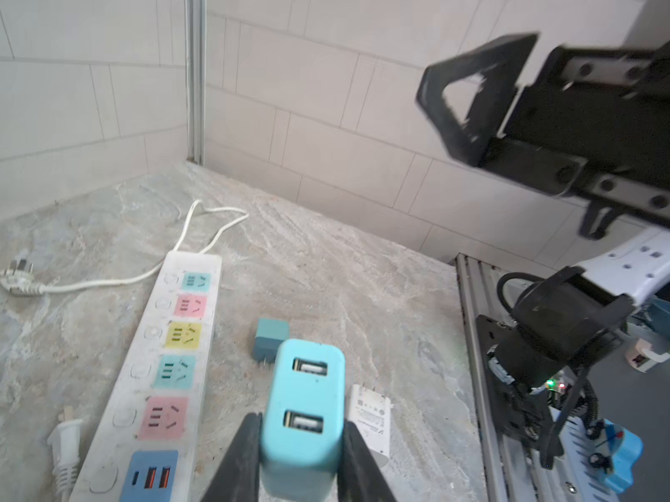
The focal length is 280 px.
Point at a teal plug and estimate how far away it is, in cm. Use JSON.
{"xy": [304, 415], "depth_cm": 8.5}
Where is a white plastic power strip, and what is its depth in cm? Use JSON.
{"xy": [140, 459], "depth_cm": 21.5}
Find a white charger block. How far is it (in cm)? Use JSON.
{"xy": [369, 405], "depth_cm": 29.2}
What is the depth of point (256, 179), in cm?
76.1
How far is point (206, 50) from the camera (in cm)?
65.2
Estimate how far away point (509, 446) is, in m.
0.31
